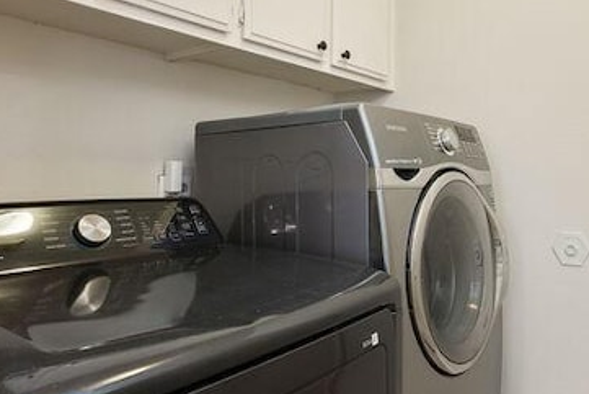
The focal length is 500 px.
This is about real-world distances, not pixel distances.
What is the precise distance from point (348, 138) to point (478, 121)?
2.89 feet

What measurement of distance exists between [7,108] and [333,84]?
113 cm

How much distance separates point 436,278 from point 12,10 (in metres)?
1.27

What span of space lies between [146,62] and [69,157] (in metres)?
0.37

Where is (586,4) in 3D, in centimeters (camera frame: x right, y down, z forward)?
(101, -67, 157)

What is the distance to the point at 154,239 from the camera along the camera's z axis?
1.35 metres

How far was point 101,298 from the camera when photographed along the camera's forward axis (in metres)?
0.88

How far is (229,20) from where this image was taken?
144 cm

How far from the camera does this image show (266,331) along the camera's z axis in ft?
2.39

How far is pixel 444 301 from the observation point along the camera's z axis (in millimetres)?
1436

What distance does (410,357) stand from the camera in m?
1.19

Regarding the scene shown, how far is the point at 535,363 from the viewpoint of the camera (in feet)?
5.66

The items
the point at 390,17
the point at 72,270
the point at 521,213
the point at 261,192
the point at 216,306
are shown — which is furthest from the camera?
the point at 390,17

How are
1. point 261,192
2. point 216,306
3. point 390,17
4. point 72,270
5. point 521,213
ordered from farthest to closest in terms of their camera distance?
point 390,17 > point 521,213 > point 261,192 > point 72,270 > point 216,306

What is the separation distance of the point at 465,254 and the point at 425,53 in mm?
928

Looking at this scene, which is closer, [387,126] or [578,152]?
[387,126]

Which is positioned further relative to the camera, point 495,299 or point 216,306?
point 495,299

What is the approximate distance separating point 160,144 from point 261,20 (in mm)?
505

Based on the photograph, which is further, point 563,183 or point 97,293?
point 563,183

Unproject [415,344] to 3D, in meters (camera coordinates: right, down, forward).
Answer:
(0.30, 0.36, 1.21)

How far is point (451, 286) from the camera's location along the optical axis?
147cm

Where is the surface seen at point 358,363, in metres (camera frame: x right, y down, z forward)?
(0.12, 0.30, 0.90)

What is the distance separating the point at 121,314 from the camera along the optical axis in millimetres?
772
